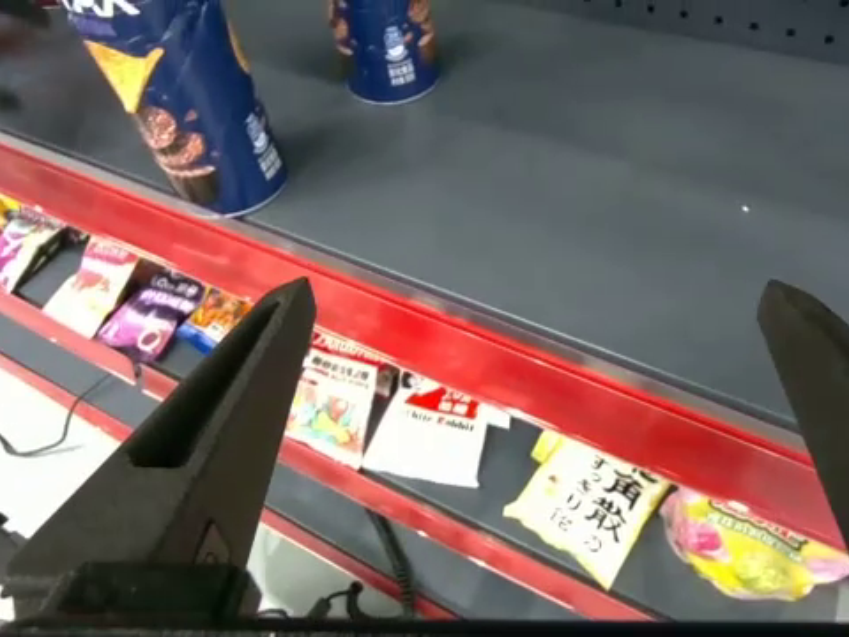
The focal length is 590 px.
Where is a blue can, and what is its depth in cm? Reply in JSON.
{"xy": [163, 46], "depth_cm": 24.9}
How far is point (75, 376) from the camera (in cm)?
123.3
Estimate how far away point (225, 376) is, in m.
0.095
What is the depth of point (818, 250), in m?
0.301
